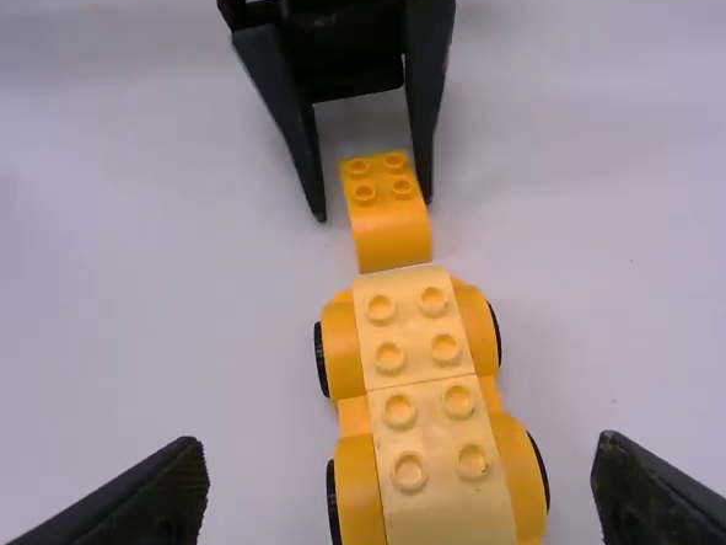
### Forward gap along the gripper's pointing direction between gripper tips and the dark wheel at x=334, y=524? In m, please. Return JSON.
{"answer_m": 0.016}

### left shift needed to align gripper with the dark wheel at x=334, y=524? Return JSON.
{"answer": true}

